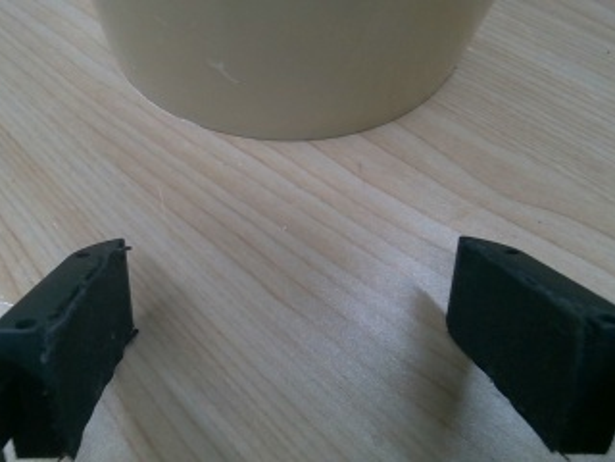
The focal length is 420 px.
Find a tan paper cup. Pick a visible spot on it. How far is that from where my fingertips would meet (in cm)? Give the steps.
Where the fingertips would meet: pixel (286, 255), depth ≈ 11.2 cm
Tan paper cup: pixel (277, 70), depth ≈ 10.6 cm
Ahead = object depth - fingertip depth = 10.6 - 11.2 = -0.6 cm
Right of the fingertips ≈ -0.3 cm
Down from the fingertips ≈ -4.7 cm
Distance = √(ahead² + right² + down²) = √((-0.6)² + (-0.3)² + (-4.7)²) = 4.7 cm
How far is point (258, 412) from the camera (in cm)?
9.3
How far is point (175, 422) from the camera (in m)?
0.092
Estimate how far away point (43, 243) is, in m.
0.113
